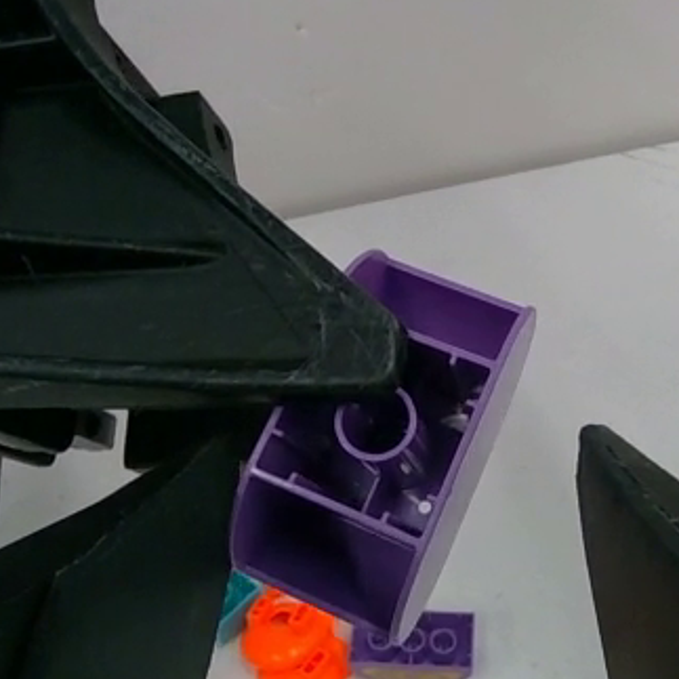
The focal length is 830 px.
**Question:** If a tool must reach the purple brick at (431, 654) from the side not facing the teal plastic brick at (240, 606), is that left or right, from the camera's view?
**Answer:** Right.

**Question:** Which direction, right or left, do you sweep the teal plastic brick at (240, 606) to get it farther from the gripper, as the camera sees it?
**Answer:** Left.

